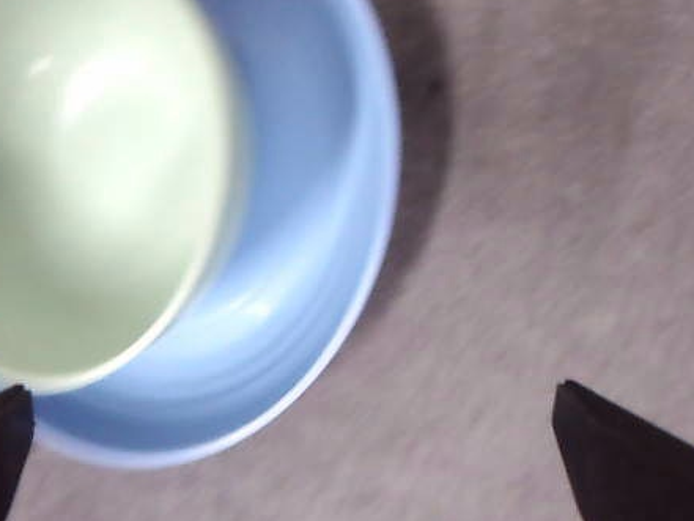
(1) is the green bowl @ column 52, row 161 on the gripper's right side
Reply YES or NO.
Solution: NO
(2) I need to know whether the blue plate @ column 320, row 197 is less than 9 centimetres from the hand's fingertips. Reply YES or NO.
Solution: NO
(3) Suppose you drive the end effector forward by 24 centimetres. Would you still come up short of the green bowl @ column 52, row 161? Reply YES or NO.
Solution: NO
